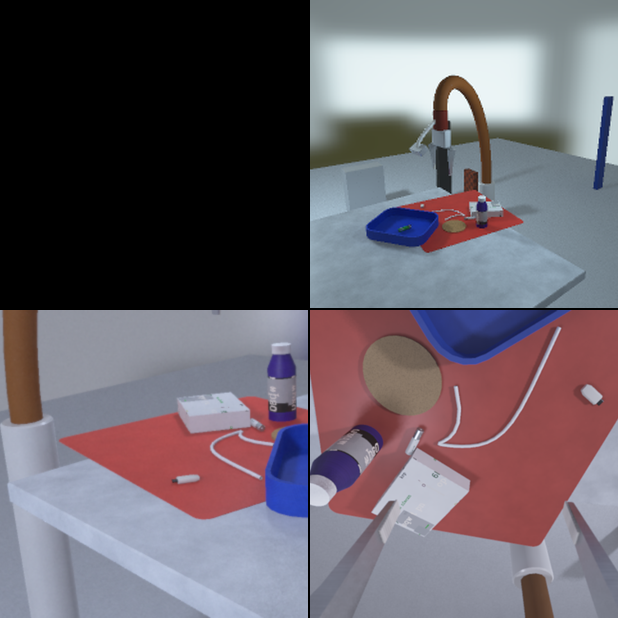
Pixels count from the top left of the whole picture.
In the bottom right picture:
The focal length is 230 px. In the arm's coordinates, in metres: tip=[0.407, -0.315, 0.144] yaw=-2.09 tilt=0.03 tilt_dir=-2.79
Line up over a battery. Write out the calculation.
Battery: at (414, 441)
Going straight down, the gripper lands at: (484, 402)
Gap right in the picture ≈ -0.097 m
Gap up in the picture ≈ -0.051 m
Picture right, in the arm's axes = (cos(yaw), sin(yaw)) = (cos(-2.09), sin(-2.09)) = (-0.496, -0.868)
Picture up, in the arm's axes = (-sin(yaw), cos(yaw)) = (0.868, -0.496)
Move = gap right · picture right + gap up · picture up = -0.097 · (-0.496, -0.868) + (-0.051) · (0.868, -0.496) = (0.004, 0.109) m
Goal = tip + move = (0.407, -0.315) + (0.004, 0.109) = (0.411, -0.206) m
Distance to move = √(0.004² + 0.109²) = 0.109 m
Already lined up (within 0.02 m)? 0.109 ≥ 0.02, so no
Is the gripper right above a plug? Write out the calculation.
Plug: at (591, 395)
Going straight down, the gripper lands at: (484, 402)
Gap right in the picture ≈ 0.136 m
Gap up in the picture ≈ 0.011 m
Picture right, in the arm's axes = (cos(yaw), sin(yaw)) = (cos(-2.09), sin(-2.09)) = (-0.496, -0.868)
Picture up, in the arm's axes = (-sin(yaw), cos(yaw)) = (0.868, -0.496)
Move = gap right · picture right + gap up · picture up = 0.136 · (-0.496, -0.868) + 0.011 · (0.868, -0.496) = (-0.058, -0.124) m
Goal = tip + move = (0.407, -0.315) + (-0.058, -0.124) = (0.349, -0.439) m
Distance to move = √((-0.058)² + (-0.124)²) = 0.137 m
Lined up (within 0.02 m)? 0.137 ≥ 0.02, so no
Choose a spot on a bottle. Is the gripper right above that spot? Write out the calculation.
Bottle: at (340, 465)
Going straight down, the gripper lands at: (484, 402)
Gap right in the picture ≈ -0.154 m
Gap up in the picture ≈ -0.039 m
Picture right, in the arm's axes = (cos(yaw), sin(yaw)) = (cos(-2.09), sin(-2.09)) = (-0.496, -0.868)
Picture up, in the arm's axes = (-sin(yaw), cos(yaw)) = (0.868, -0.496)
Move = gap right · picture right + gap up · picture up = -0.154 · (-0.496, -0.868) + (-0.039) · (0.868, -0.496) = (0.043, 0.153) m
Goal = tip + move = (0.407, -0.315) + (0.043, 0.153) = (0.450, -0.162) m
Distance to move = √(0.043² + 0.153²) = 0.159 m
Lined up (within 0.02 m)? 0.159 ≥ 0.02, so no
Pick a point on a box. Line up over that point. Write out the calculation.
Box: at (423, 492)
Going straight down, the gripper lands at: (484, 402)
Gap right in the picture ≈ -0.093 m
Gap up in the picture ≈ -0.128 m
Picture right, in the arm's axes = (cos(yaw), sin(yaw)) = (cos(-2.09), sin(-2.09)) = (-0.496, -0.868)
Picture up, in the arm's axes = (-sin(yaw), cos(yaw)) = (0.868, -0.496)
Move = gap right · picture right + gap up · picture up = -0.093 · (-0.496, -0.868) + (-0.128) · (0.868, -0.496) = (-0.065, 0.144) m
Goal = tip + move = (0.407, -0.315) + (-0.065, 0.144) = (0.342, -0.171) m
Distance to move = √((-0.065)² + 0.144²) = 0.158 m
Already lined up (within 0.02 m)? 0.158 ≥ 0.02, so no
